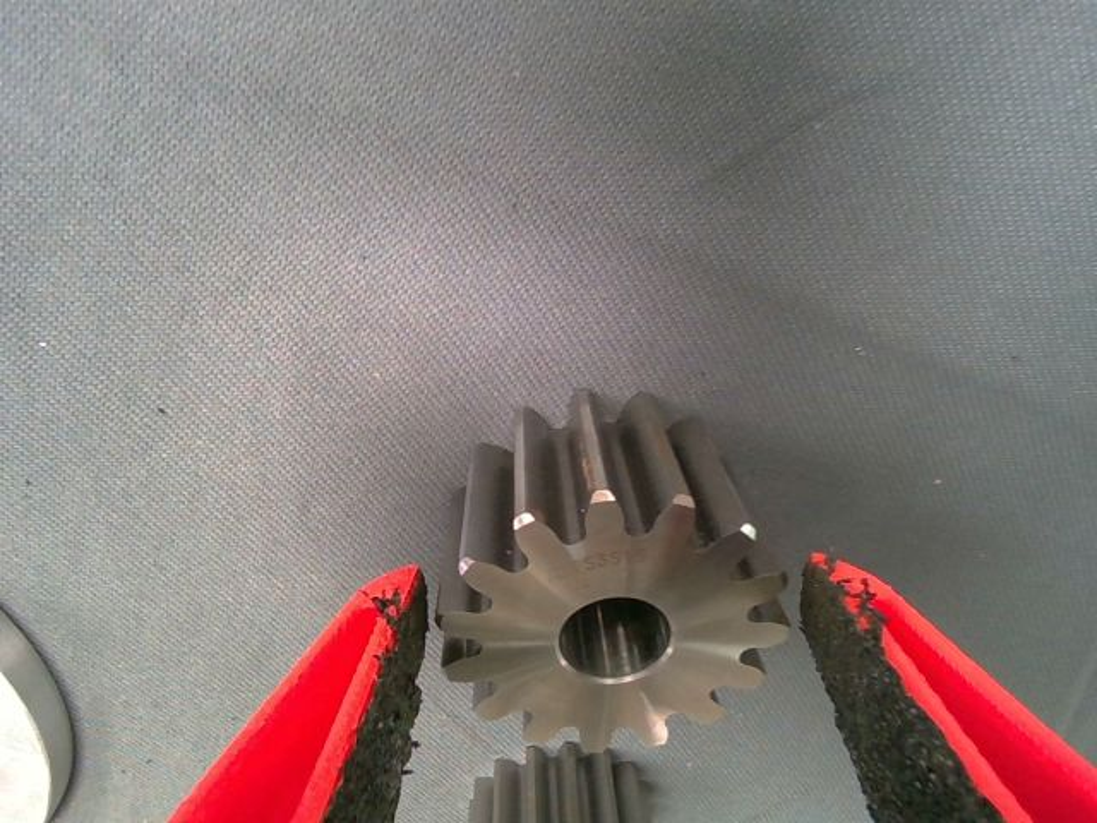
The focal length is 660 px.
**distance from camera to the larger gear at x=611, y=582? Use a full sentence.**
The camera sees the larger gear at x=611, y=582 at a depth of 8.2 cm.

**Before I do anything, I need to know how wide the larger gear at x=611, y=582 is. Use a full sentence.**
To grasp the larger gear at x=611, y=582, the gripper must open about 3.8 cm.

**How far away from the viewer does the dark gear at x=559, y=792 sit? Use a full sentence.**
The dark gear at x=559, y=792 lies at roughly 13.6 cm from the camera.

